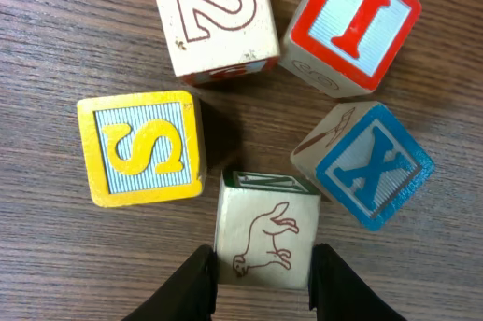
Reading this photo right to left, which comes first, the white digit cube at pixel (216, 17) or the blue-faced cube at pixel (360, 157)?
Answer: the blue-faced cube
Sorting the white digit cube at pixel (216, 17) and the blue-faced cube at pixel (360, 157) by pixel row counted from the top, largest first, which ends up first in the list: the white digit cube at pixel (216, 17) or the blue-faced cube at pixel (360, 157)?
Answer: the blue-faced cube
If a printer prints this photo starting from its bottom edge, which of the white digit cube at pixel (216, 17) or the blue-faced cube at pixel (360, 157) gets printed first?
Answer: the blue-faced cube
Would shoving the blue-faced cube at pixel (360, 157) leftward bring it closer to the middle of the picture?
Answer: yes
